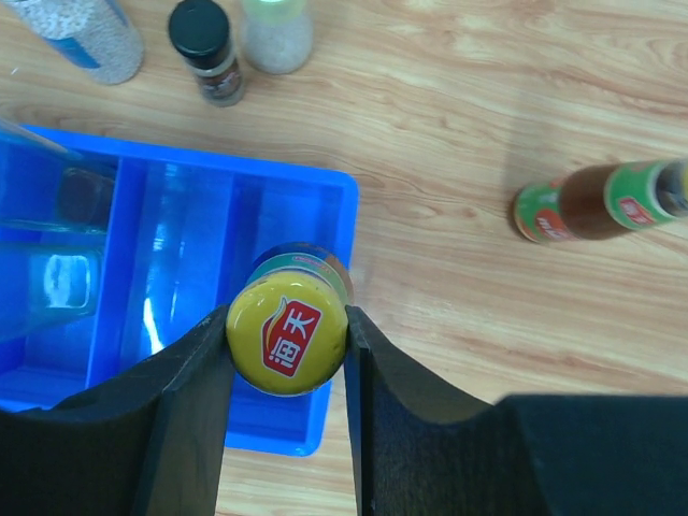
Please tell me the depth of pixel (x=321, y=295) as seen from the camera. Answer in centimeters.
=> 12.4
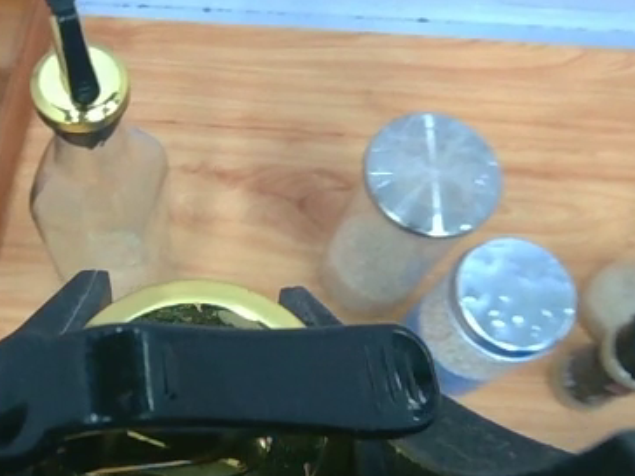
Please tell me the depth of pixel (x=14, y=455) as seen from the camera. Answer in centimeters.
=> 6.8
